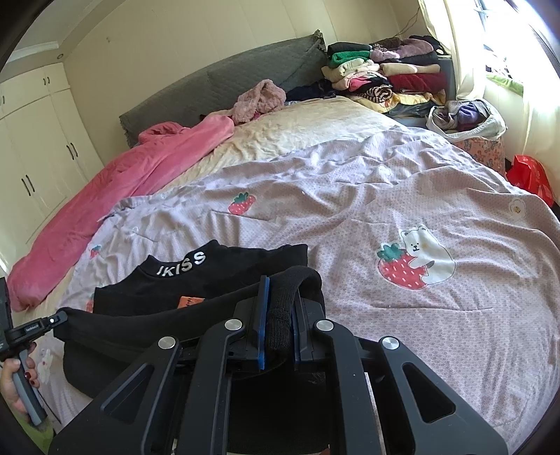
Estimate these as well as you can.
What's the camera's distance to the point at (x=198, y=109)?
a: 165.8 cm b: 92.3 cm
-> a
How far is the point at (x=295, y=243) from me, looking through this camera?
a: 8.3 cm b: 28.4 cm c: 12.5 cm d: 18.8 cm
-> b
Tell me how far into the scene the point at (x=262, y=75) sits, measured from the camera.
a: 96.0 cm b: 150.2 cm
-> b
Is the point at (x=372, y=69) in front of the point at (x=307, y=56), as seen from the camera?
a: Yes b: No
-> a
